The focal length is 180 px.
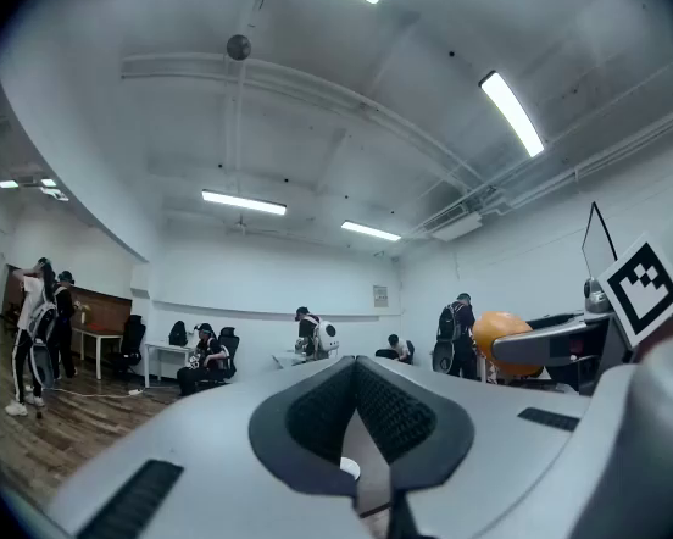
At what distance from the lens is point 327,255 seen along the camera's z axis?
4825mm

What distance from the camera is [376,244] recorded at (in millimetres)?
5061

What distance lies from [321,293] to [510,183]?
4.654m

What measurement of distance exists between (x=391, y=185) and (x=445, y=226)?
1347 millimetres

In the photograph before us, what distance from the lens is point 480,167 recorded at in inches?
98.02

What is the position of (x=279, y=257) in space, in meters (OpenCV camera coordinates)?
(-1.357, -0.272, 4.342)

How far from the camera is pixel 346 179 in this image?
3.102 metres

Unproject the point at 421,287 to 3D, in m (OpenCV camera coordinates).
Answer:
(2.268, 0.489, 4.636)

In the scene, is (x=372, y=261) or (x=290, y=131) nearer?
(x=290, y=131)

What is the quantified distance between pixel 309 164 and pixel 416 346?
492.2cm

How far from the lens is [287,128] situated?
217.8 cm

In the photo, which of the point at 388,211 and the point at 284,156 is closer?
the point at 284,156

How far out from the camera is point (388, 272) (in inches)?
213.50

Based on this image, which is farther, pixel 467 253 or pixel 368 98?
pixel 467 253

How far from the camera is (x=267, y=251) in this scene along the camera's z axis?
13.976 feet

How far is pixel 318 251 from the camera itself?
4.756 m

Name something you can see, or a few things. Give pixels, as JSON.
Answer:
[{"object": "food", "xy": [499, 334]}]

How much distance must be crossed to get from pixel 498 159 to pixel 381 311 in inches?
175.51
